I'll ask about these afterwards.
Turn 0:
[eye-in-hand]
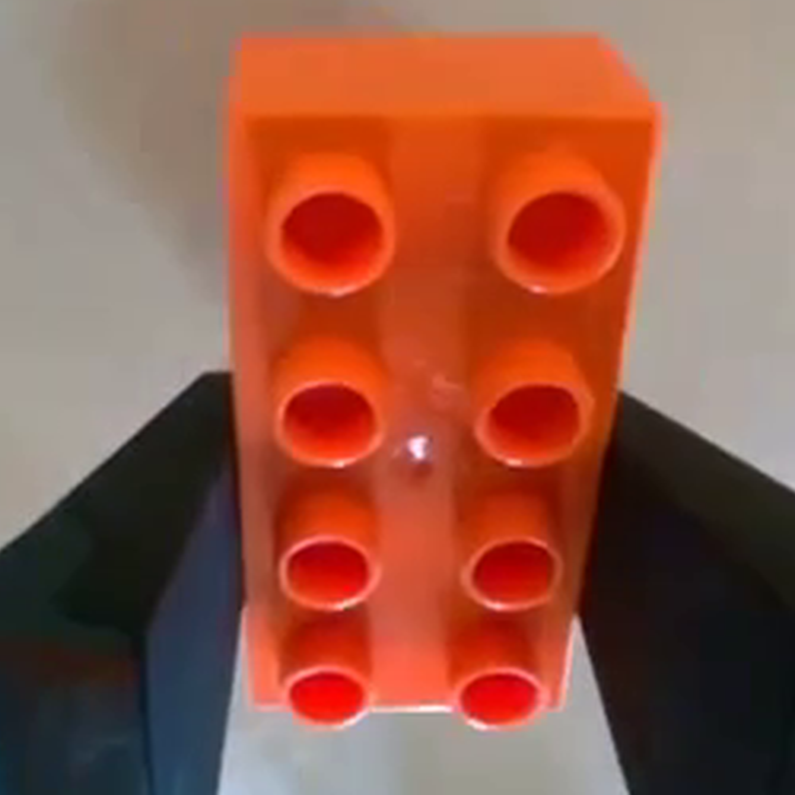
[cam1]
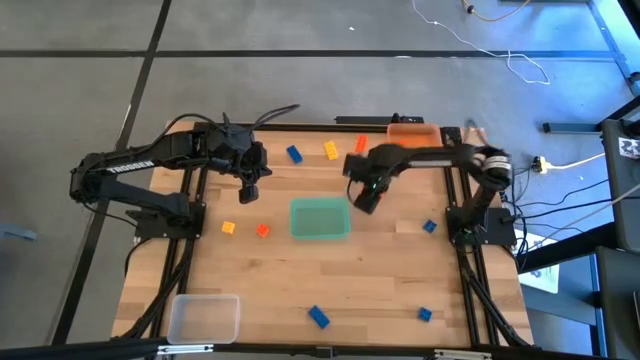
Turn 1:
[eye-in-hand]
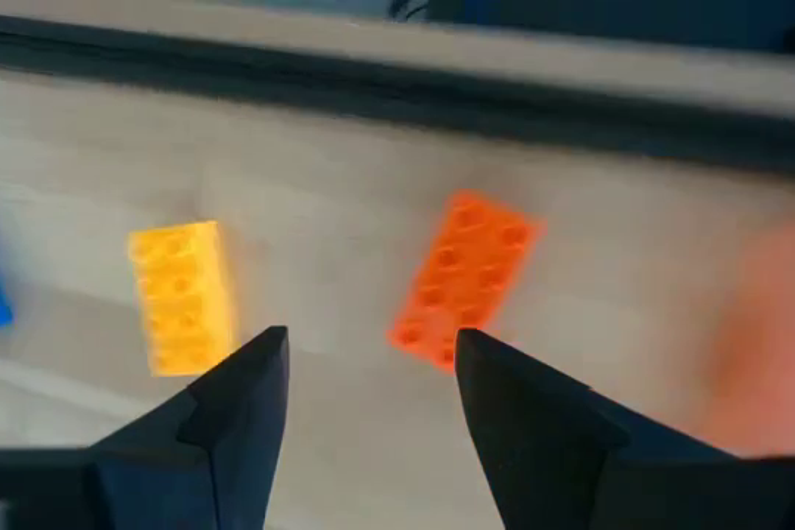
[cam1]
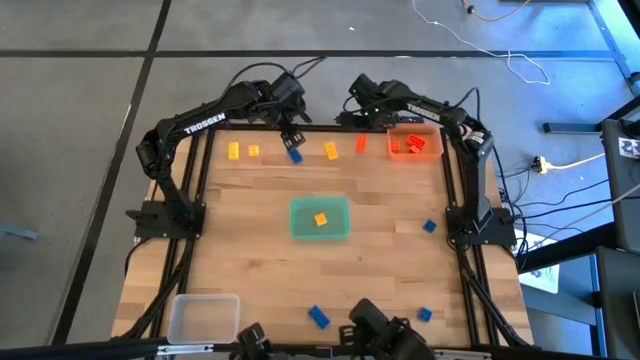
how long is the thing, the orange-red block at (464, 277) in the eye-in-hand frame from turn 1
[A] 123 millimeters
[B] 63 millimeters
B
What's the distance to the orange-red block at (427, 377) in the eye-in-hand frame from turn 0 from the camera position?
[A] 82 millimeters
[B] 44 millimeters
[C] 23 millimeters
A
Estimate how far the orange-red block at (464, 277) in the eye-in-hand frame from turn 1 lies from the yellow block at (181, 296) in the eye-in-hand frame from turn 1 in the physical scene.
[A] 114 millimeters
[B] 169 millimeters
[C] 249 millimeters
A
